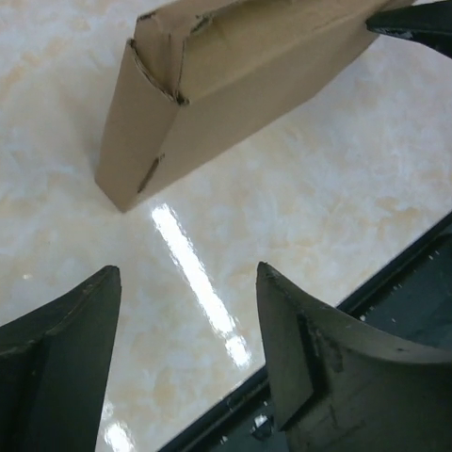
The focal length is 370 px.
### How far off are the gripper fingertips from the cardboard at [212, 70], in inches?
The fingertips are 3.1 inches from the cardboard.

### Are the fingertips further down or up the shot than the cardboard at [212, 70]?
In the shot, the fingertips appear further down.

